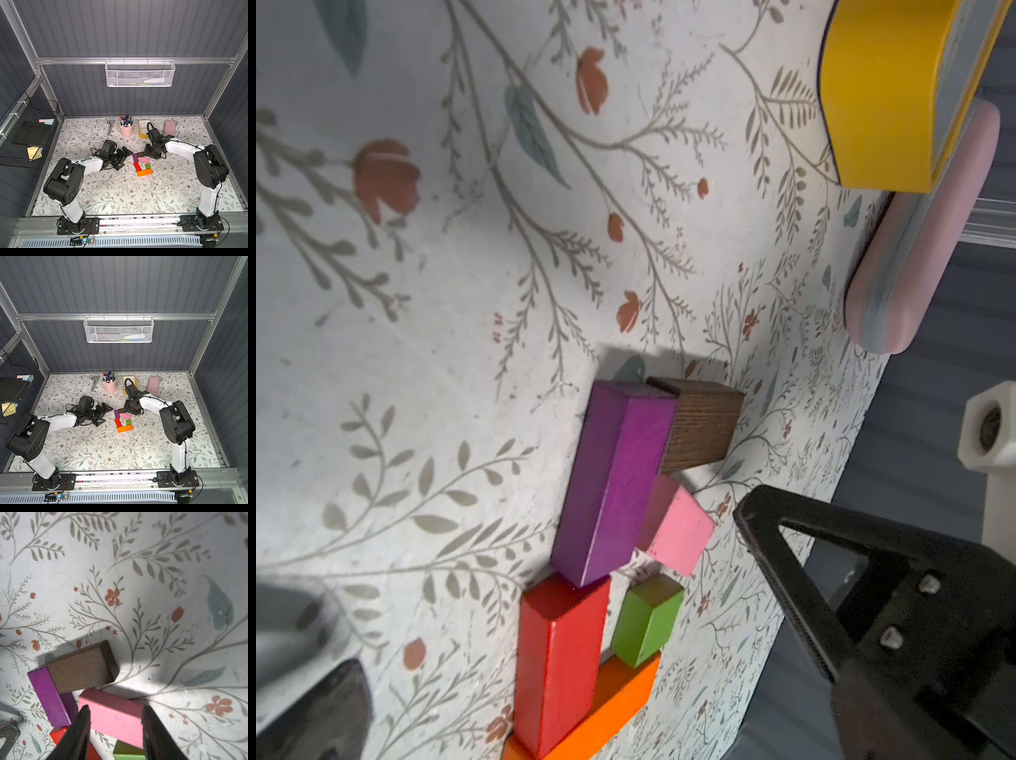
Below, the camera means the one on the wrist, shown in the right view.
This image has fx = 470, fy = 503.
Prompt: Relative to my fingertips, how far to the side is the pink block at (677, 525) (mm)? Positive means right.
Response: +28

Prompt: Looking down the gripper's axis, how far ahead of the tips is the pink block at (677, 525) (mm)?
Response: 84

